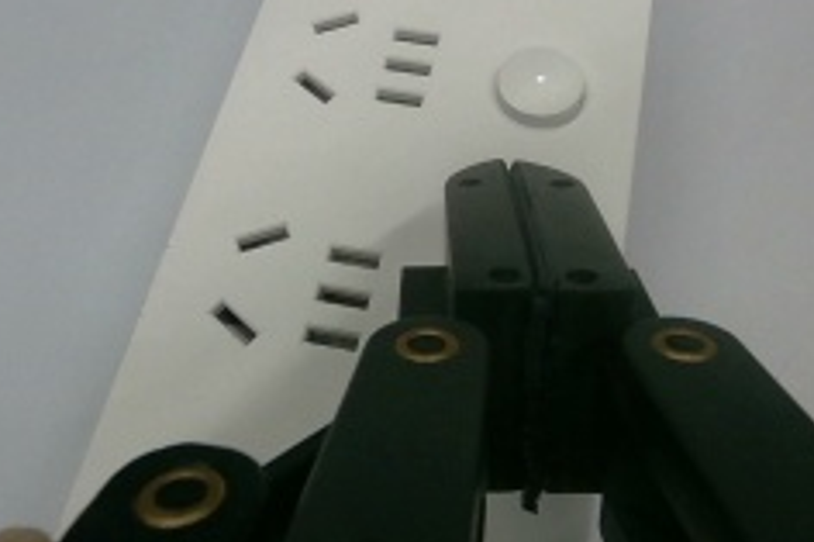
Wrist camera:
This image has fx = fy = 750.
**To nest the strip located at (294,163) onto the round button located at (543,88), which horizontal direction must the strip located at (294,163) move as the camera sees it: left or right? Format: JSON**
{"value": "right"}

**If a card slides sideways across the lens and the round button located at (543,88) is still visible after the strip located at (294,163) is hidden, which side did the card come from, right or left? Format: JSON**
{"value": "left"}

